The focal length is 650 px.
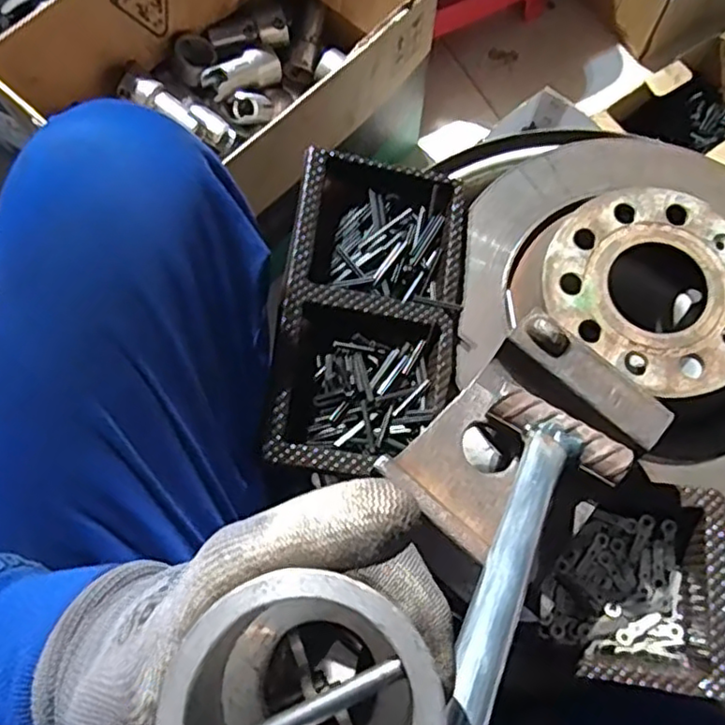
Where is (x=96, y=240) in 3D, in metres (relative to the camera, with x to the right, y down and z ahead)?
(-0.129, -0.059, 0.314)

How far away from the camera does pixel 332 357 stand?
0.431 meters

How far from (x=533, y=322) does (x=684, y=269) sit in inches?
6.49

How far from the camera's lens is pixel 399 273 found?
1.490ft

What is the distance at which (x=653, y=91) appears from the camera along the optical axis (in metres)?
0.764

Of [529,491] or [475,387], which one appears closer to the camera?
[529,491]

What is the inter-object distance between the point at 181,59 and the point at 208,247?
1.623ft

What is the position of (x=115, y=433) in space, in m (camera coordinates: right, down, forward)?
(-0.121, 0.035, 0.318)

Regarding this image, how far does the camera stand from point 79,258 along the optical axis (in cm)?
31.5

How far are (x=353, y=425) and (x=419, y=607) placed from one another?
0.871 feet

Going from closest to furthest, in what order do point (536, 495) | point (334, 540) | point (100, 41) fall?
point (334, 540) < point (536, 495) < point (100, 41)

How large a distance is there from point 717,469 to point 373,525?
0.372m

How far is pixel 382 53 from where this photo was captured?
62.1cm

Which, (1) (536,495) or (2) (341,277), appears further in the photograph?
(2) (341,277)

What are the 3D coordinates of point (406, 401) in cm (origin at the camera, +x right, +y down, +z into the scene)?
(3.0, 2.6, 43.3)

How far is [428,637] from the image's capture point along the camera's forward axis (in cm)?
16.1

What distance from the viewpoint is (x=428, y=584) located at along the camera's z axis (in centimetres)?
16.6

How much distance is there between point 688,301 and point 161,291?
0.360 m

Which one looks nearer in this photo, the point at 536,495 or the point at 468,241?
the point at 536,495

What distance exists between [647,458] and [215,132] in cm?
55.3

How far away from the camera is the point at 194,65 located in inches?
29.15

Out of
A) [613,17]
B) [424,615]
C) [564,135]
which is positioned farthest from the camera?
[613,17]

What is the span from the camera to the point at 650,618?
15.69 inches
